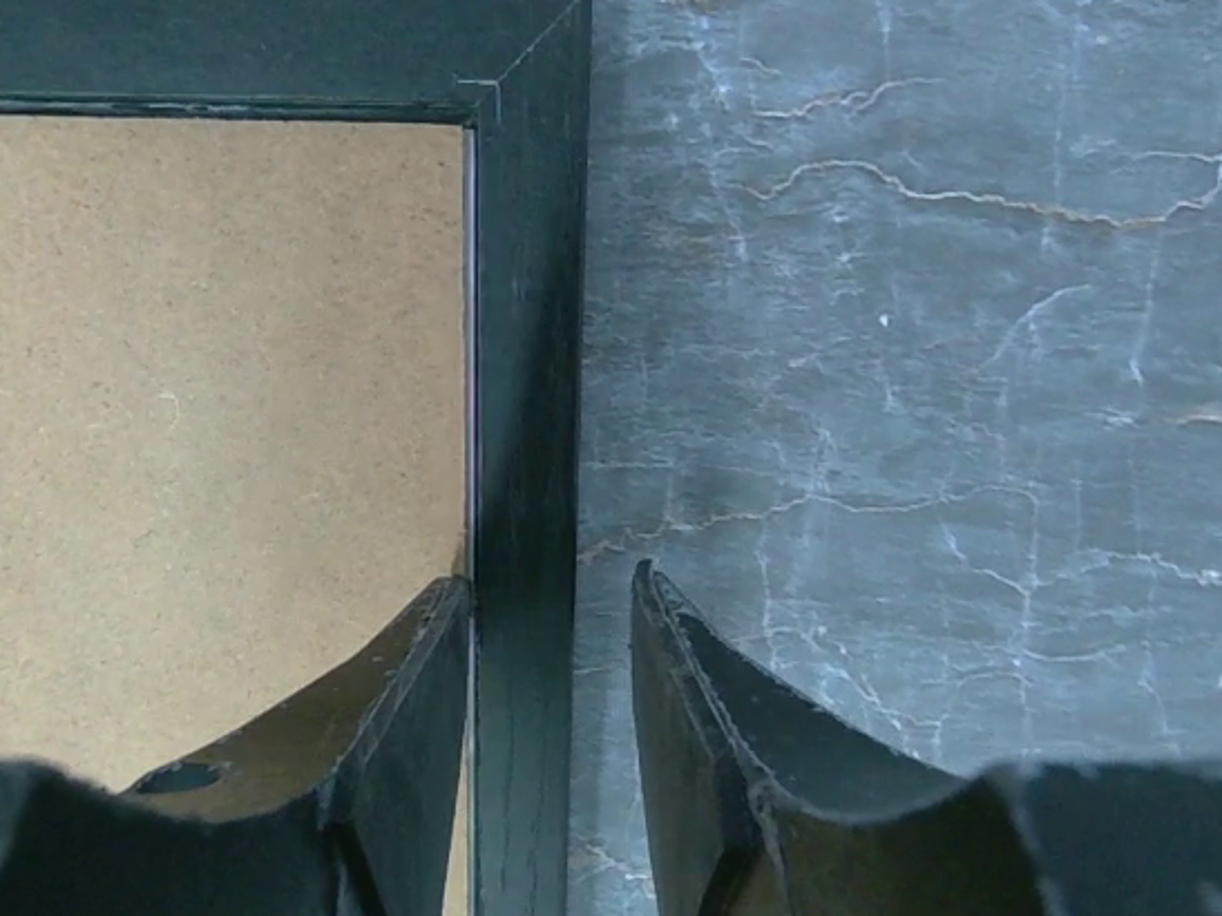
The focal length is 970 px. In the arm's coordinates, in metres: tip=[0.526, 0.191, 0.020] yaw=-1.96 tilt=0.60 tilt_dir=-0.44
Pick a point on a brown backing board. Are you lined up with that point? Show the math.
Brown backing board: at (43, 434)
Spot straight below the gripper: (544, 578)
Error right in the picture ≈ -0.076 m
Error up in the picture ≈ 0.024 m
Picture right, in the arm's axes = (cos(yaw), sin(yaw)) = (cos(-1.96), sin(-1.96)) = (-0.379, -0.925)
Picture up, in the arm's axes = (-sin(yaw), cos(yaw)) = (0.925, -0.379)
Move = error right * picture right + error up * picture up = -0.076 * (-0.379, -0.925) + 0.024 * (0.925, -0.379) = (0.051, 0.061) m
Target = tip + move = (0.526, 0.191) + (0.051, 0.061) = (0.577, 0.252) m
Distance to move = sqrt(0.051^2 + 0.061^2) = 0.080 m
Lined up (within 0.02 m)? 0.080 >= 0.02, so no
